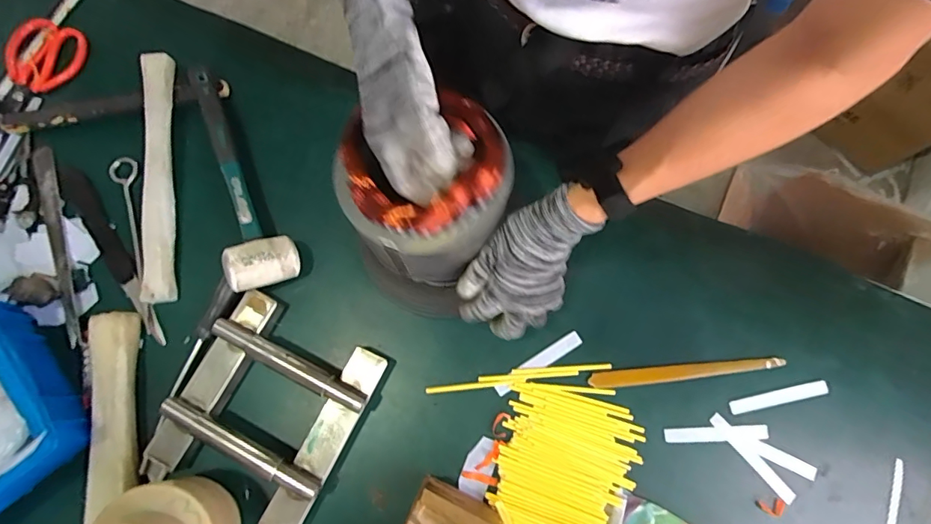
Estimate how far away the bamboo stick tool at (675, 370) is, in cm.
51.5
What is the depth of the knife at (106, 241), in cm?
54.0
